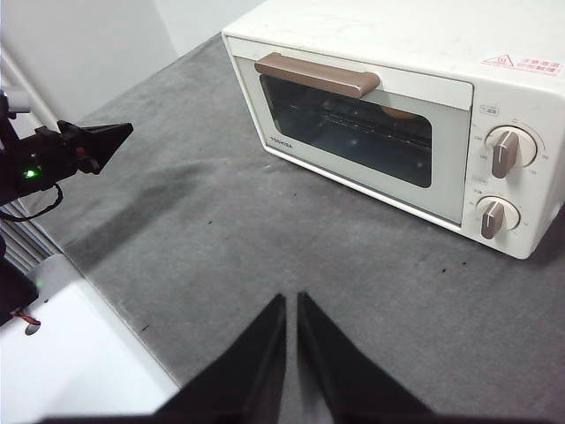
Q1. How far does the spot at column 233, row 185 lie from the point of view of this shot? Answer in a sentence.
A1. In camera coordinates, the spot at column 233, row 185 has a depth of 58.4 centimetres.

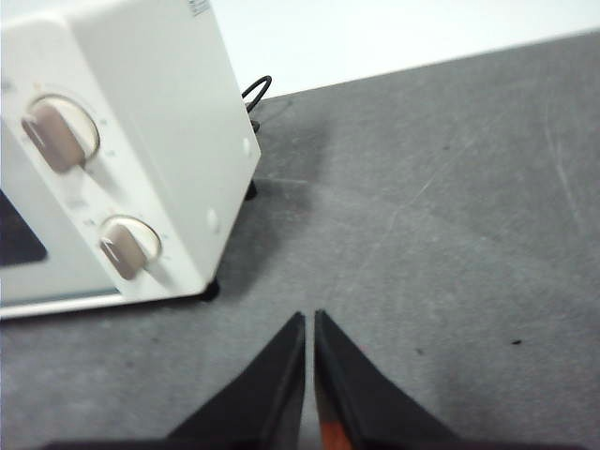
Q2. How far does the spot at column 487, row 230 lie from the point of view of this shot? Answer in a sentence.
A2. In camera coordinates, the spot at column 487, row 230 has a depth of 31.1 centimetres.

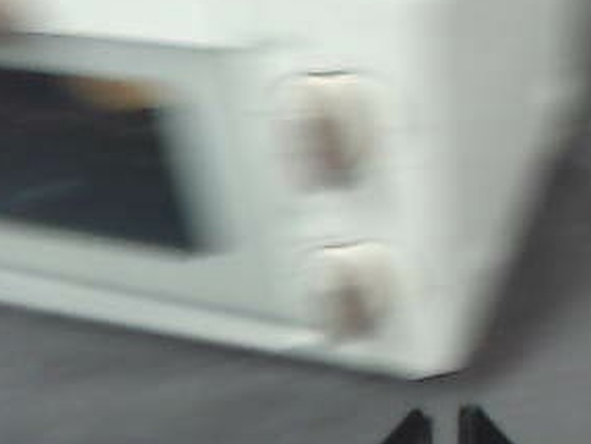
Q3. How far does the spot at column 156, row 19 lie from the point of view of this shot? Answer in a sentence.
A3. In camera coordinates, the spot at column 156, row 19 has a depth of 31.2 centimetres.

